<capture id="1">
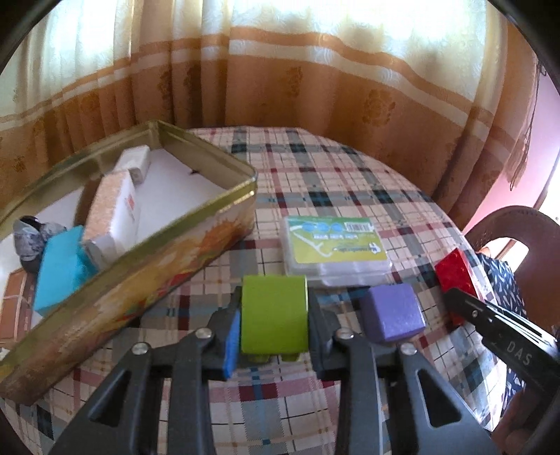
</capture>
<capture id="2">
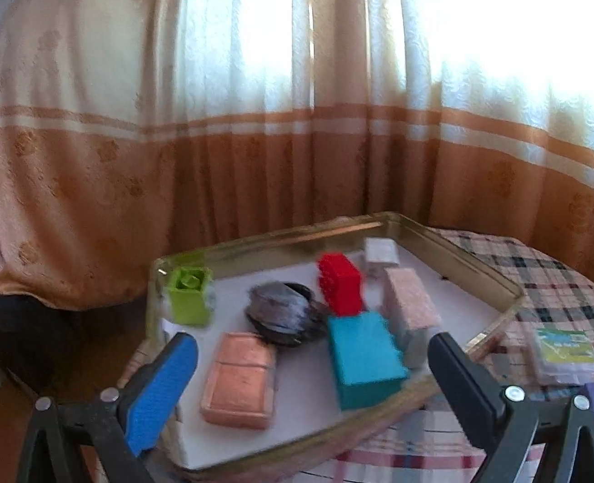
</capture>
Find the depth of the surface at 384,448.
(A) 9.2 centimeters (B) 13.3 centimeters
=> B
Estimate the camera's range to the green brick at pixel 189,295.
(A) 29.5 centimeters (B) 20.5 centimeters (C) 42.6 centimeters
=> B
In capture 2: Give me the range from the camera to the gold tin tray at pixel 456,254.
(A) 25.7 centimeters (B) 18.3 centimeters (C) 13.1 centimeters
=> A
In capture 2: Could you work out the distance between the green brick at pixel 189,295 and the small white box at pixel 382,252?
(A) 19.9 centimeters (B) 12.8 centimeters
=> A
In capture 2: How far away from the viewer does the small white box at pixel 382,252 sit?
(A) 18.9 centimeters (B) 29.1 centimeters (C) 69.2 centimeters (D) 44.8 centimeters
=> B
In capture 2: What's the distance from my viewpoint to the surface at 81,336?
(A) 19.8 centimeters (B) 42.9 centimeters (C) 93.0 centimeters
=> C
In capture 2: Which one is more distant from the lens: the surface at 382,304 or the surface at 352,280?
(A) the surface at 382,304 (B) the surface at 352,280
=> A
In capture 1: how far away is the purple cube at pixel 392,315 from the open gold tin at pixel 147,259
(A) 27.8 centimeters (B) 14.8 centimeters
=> B
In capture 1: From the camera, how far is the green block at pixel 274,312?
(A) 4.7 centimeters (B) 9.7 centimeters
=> B
